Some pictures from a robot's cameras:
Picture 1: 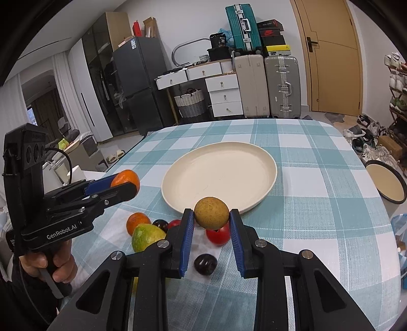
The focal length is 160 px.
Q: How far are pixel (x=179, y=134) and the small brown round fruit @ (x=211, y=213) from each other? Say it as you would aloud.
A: Four hundred fifty-six millimetres
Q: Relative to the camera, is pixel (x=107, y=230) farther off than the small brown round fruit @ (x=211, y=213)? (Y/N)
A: Y
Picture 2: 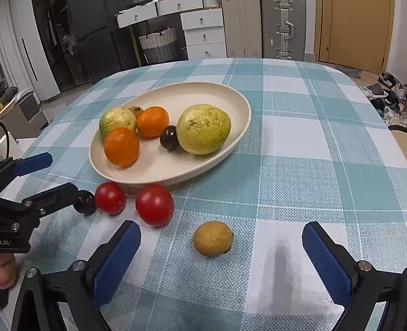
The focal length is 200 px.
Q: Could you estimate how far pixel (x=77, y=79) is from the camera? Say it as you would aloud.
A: Two thousand three hundred sixty-four millimetres
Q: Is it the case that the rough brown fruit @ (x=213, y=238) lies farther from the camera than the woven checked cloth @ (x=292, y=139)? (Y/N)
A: N
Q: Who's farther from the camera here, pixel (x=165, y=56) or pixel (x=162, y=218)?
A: Pixel (x=165, y=56)
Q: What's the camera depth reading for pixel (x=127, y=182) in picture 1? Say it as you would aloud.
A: One hundred fifty-five millimetres
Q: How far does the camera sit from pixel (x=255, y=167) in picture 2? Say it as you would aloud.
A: One hundred eighty-three millimetres
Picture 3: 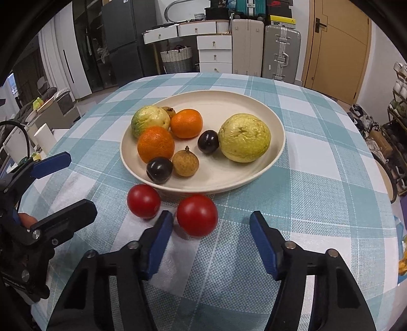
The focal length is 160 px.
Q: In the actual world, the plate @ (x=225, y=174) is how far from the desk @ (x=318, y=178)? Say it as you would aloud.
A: One hundred eight millimetres
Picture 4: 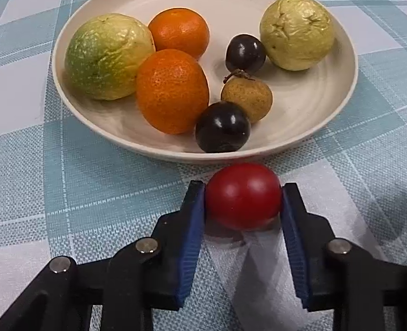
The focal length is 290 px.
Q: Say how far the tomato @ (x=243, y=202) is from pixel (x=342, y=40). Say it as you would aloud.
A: One hundred thirty-seven millimetres
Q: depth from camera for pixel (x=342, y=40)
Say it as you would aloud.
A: One hundred sixty-seven millimetres
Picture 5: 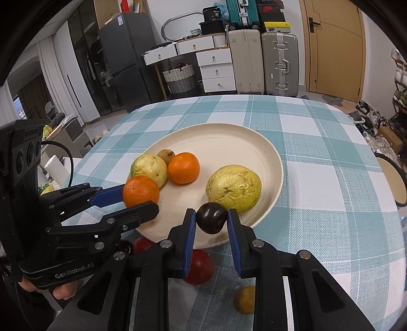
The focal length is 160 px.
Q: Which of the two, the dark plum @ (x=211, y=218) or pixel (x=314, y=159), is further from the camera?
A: Pixel (x=314, y=159)
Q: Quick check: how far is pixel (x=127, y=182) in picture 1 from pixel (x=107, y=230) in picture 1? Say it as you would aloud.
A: One hundred sixty millimetres
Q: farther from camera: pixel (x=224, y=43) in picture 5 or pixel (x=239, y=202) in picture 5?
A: Pixel (x=224, y=43) in picture 5
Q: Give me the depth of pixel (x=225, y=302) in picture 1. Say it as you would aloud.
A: One hundred twenty-one millimetres
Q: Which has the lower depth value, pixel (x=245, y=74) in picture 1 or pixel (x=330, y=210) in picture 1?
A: Pixel (x=330, y=210) in picture 1
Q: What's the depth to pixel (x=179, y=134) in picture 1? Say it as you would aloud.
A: Five hundred twenty-one millimetres
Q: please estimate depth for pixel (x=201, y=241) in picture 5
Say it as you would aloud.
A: One hundred thirty-six millimetres
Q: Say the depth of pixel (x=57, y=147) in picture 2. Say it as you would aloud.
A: Two hundred ninety-two millimetres
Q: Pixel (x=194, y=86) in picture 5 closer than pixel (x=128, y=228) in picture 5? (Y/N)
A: N
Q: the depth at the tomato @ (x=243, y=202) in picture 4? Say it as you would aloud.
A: One hundred nine millimetres
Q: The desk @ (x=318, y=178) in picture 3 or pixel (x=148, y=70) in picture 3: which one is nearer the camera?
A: The desk @ (x=318, y=178) in picture 3
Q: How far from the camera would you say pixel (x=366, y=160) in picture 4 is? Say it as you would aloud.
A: One hundred forty-eight millimetres
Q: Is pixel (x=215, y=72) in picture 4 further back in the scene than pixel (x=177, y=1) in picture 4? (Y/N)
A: N
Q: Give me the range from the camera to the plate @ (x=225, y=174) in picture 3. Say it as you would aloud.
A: One hundred fifty-one millimetres
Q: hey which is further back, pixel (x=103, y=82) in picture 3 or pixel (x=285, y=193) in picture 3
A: Pixel (x=103, y=82) in picture 3
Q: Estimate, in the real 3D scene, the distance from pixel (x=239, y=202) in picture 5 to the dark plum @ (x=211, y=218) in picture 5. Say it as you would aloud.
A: Thirty-one millimetres
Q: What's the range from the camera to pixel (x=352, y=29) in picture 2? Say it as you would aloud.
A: One thousand three hundred eighty millimetres
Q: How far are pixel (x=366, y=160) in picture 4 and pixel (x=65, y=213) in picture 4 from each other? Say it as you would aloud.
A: One hundred sixty-four millimetres
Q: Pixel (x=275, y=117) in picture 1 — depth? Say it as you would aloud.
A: One thousand six hundred sixteen millimetres
